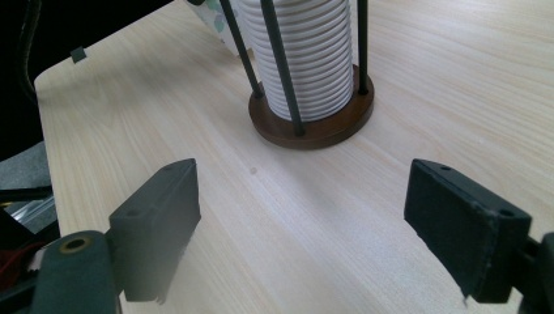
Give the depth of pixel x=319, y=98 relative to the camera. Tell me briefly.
Pixel x=319, y=98 sits about 0.205 m away.

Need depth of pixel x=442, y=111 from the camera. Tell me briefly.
About 0.214 m from the camera.

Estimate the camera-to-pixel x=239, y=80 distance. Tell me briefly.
Maybe 0.298 m.

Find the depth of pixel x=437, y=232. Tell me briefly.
0.079 m or so.

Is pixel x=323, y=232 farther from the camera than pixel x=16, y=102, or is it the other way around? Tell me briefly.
Probably pixel x=16, y=102.

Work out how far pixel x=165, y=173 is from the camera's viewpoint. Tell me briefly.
Approximately 0.087 m.

